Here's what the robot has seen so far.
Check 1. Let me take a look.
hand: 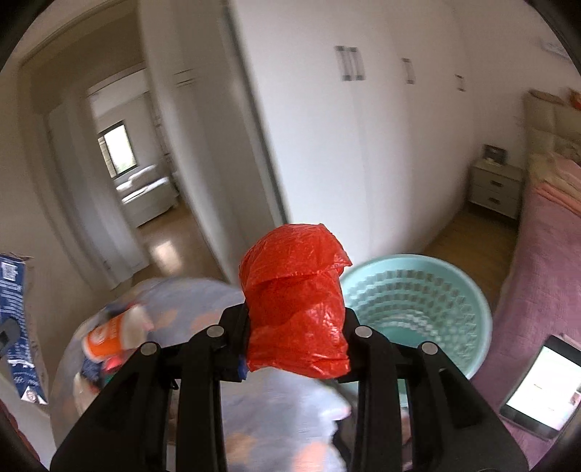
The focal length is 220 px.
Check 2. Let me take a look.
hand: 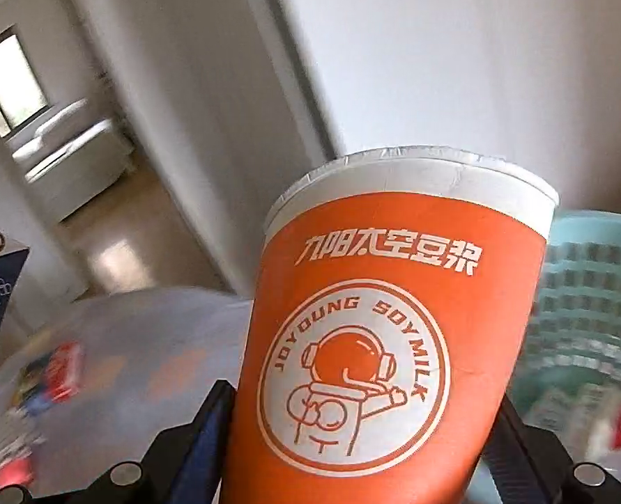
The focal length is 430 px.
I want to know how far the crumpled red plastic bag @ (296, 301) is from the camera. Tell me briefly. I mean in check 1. Depth: 7.9cm.
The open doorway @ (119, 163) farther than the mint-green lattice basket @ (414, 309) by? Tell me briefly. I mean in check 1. Roughly 333.2cm farther from the camera.
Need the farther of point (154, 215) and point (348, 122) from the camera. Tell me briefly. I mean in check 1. Point (154, 215), I'd say.
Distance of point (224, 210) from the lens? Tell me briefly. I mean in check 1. Looks like 113.2cm.
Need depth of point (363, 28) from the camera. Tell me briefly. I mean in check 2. 52.0cm from the camera.
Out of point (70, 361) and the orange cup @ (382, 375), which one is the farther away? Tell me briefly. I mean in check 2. Point (70, 361), by depth.
